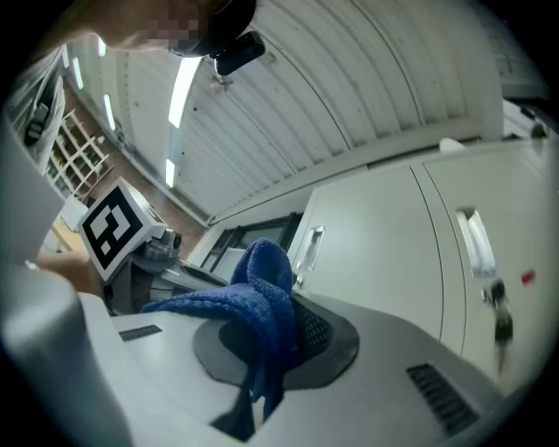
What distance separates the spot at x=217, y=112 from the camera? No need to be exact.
About 130 centimeters

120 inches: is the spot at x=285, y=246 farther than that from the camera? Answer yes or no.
No

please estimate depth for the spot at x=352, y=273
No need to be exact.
About 19 centimeters

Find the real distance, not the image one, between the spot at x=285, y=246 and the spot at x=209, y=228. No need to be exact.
About 387 centimeters

